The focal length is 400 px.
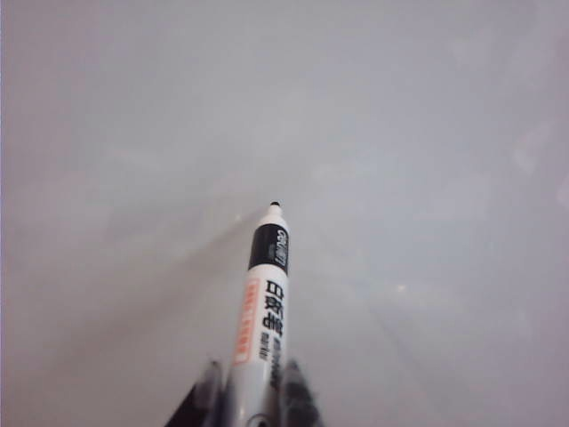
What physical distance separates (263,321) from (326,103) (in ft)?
0.556

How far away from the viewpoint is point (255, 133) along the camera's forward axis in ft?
0.815

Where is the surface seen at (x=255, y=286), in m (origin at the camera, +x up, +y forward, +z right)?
(-0.022, 0.121, -0.010)

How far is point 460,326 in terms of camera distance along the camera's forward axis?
23.3 cm

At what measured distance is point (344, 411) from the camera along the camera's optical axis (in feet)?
0.815

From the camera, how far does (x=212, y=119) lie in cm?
25.3

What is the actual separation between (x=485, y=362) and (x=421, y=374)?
36 mm

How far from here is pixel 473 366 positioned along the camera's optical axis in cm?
23.1

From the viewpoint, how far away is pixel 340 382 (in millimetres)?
246

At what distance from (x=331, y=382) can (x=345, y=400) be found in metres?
0.014

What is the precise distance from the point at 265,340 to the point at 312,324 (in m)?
0.145

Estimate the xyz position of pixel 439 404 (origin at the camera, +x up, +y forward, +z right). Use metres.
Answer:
(-0.111, 0.236, 0.087)

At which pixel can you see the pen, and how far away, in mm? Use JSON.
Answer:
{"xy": [263, 302], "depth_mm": 115}

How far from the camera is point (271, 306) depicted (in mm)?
115

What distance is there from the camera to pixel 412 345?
0.776 ft
